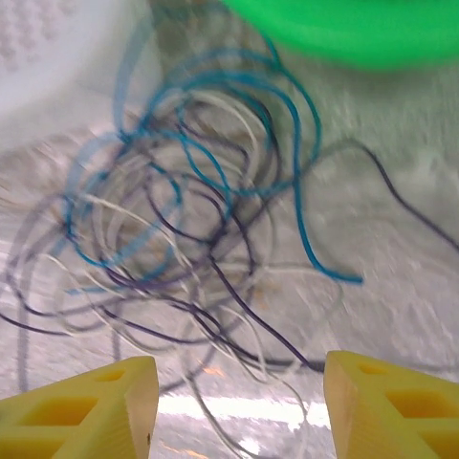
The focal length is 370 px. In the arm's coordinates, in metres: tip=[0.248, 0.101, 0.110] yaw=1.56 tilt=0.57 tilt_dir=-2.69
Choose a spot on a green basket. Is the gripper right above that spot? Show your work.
Green basket: pixel (367, 33)
Going straight down, the gripper lands at: (293, 311)
Gap right in the image ≈ 0.033 m
Gap up in the image ≈ 0.080 m
Image right, in the arm's axes = (cos(yaw), sin(yaw)) = (cos(1.56), sin(1.56)) = (0.011, 1.000)
Image up, in the arm's axes = (-sin(yaw), cos(yaw)) = (-1.000, 0.011)
Move = gap right × image right + gap up × image up = 0.033 × (0.011, 1.000) + 0.080 × (-1.000, 0.011) = (-0.080, 0.034) m
Goal = tip + move = (0.248, 0.101) + (-0.080, 0.034) = (0.168, 0.135) m
Distance to move = √((-0.080)² + 0.034²) = 0.087 m
Lined up (within 0.02 m)? 0.087 ≥ 0.02, so no
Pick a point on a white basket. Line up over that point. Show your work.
White basket: pixel (23, 69)
Going straight down, the gripper lands at: (293, 311)
Gap right in the image ≈ -0.156 m
Gap up in the image ≈ 0.141 m
Image right, in the arm's axes = (cos(yaw), sin(yaw)) = (cos(1.56), sin(1.56)) = (0.011, 1.000)
Image up, in the arm's axes = (-sin(yaw), cos(yaw)) = (-1.000, 0.011)
Move = gap right × image right + gap up × image up = -0.156 × (0.011, 1.000) + 0.141 × (-1.000, 0.011) = (-0.143, -0.154) m
Goal = tip + move = (0.248, 0.101) + (-0.143, -0.154) = (0.105, -0.053) m
Distance to move = √((-0.143)² + (-0.154)²) = 0.210 m
Already lined up (within 0.02 m)? 0.210 ≥ 0.02, so no
